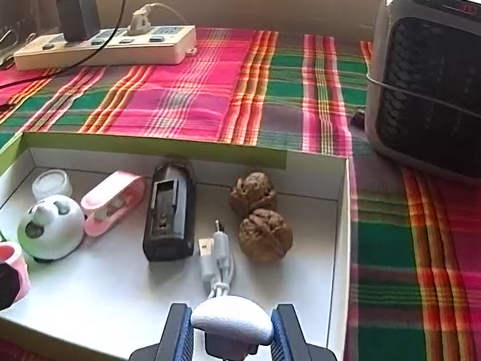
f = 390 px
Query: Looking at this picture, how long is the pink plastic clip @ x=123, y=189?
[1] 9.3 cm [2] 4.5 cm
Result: [2]
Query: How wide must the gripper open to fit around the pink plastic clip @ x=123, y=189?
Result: 2.5 cm
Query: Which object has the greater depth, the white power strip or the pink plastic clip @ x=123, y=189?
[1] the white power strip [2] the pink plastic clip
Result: [1]
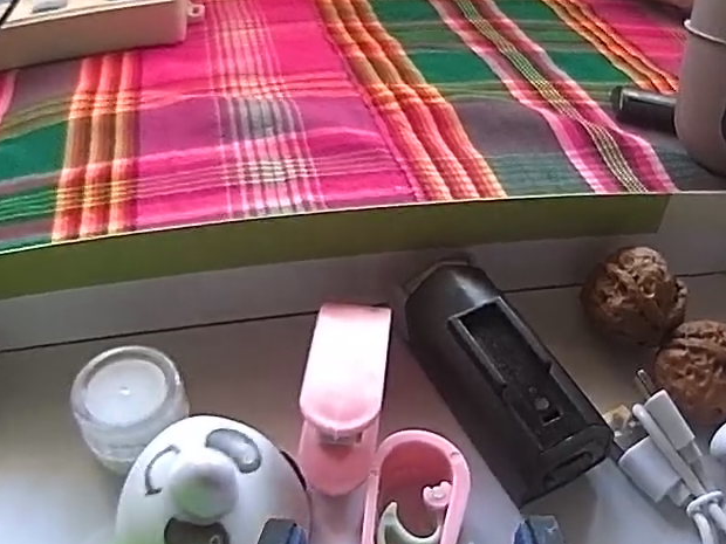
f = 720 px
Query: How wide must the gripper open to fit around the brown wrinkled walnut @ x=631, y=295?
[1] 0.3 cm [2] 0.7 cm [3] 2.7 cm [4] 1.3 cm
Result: [3]
